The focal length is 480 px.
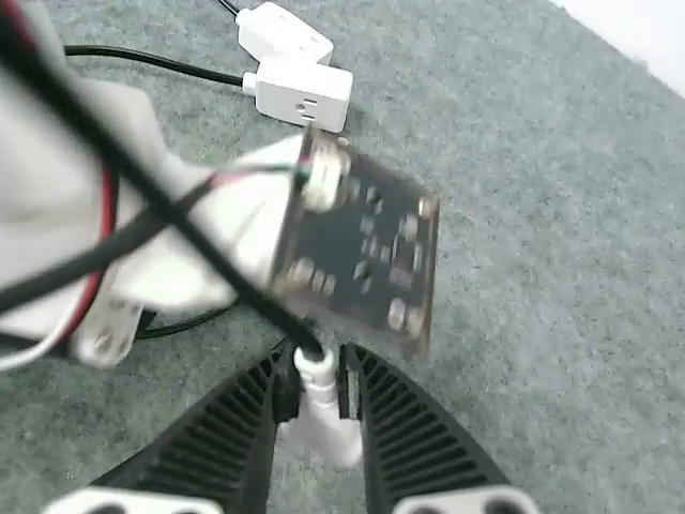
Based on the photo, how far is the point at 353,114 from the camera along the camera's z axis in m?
0.30

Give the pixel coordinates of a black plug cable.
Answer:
(162, 205)

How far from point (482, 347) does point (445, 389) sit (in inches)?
1.22

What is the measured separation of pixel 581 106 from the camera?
1.153 feet

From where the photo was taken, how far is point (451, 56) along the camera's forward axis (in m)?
0.34

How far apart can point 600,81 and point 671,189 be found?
0.09m

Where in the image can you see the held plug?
[318,391]

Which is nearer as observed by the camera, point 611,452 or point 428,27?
point 611,452

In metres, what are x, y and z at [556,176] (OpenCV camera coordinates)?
(0.143, -0.050, 0.318)

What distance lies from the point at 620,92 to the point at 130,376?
1.251ft

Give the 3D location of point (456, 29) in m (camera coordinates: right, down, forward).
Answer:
(0.087, -0.162, 0.355)

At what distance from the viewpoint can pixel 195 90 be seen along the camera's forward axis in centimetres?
27.8

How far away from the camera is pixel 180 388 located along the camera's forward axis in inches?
8.21

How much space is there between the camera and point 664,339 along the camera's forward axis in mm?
285

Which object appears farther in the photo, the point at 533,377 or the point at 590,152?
the point at 590,152

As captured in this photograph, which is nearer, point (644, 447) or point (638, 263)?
point (644, 447)

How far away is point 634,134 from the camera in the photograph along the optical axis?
353 mm

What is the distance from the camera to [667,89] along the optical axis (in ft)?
1.25

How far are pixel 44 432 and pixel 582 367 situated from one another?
0.26m
